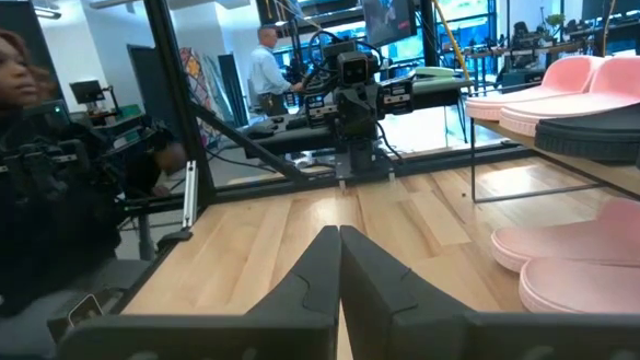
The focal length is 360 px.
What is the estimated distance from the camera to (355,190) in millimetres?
745

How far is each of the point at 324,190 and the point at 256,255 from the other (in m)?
0.28

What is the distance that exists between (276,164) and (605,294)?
608 millimetres

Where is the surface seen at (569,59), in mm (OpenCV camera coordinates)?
(333, -161, 477)

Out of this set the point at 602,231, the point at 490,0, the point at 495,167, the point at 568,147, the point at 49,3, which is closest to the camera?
the point at 568,147

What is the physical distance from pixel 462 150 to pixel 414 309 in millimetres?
824

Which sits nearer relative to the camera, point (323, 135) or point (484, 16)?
point (323, 135)

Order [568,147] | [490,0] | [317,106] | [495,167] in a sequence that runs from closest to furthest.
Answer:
1. [568,147]
2. [317,106]
3. [495,167]
4. [490,0]

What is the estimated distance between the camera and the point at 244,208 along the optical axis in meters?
0.76

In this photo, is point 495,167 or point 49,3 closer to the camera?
point 495,167

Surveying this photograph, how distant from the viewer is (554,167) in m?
0.68

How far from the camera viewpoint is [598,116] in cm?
30.8

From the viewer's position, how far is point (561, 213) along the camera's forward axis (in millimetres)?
510

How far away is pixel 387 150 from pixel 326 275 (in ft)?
2.64

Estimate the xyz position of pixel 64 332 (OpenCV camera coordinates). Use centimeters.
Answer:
(-27.7, 16.5, 37.2)

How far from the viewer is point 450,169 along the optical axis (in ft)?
2.54

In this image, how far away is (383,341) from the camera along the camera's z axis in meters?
0.07

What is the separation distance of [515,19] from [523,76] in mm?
733

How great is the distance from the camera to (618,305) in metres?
0.30

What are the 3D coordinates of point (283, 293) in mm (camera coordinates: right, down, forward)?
(-7, 21, 64)

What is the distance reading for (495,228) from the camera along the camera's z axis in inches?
19.87

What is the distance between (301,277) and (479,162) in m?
0.78

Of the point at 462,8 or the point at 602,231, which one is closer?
the point at 602,231
